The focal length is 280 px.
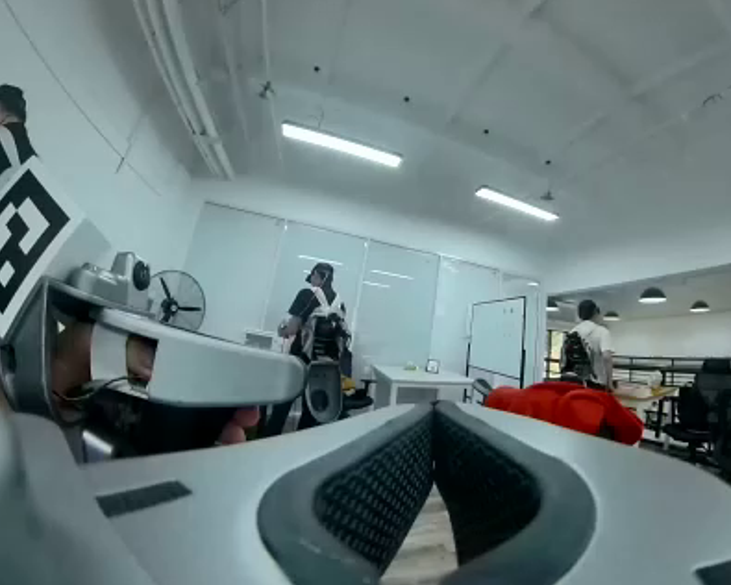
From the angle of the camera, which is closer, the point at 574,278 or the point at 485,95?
the point at 485,95

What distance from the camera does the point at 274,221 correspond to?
12.667ft

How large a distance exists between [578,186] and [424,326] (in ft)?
11.590

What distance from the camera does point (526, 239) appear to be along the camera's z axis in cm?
465.9

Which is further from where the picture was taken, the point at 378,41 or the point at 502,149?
the point at 502,149

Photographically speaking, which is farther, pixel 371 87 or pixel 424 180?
pixel 424 180

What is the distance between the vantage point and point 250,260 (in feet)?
12.331

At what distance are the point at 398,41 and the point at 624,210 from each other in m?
4.117

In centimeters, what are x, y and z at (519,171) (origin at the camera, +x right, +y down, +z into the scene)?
(225.0, -182.4, 350.7)

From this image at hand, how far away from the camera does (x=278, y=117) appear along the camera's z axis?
3.553 meters

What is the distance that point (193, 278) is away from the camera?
11.518ft

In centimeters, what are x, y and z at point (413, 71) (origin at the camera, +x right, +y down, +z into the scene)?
(42.5, -247.1, 255.0)

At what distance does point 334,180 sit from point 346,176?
20.6cm

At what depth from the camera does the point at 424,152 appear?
368.1cm

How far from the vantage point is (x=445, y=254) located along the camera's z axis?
170.31 inches

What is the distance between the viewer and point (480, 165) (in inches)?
142.69

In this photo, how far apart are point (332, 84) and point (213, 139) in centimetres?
155.6

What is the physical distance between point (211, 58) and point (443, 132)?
3.040 m

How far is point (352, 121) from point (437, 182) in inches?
67.99

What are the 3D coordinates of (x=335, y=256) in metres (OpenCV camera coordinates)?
(-0.426, -0.504, 3.999)

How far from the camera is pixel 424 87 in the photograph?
2734 mm
